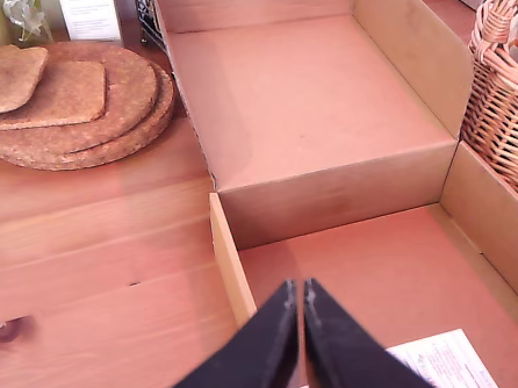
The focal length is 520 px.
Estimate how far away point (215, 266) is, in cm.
39.3
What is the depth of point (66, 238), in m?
0.408
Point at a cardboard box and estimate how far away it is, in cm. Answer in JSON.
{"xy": [324, 83], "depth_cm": 45.0}
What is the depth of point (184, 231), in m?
0.417
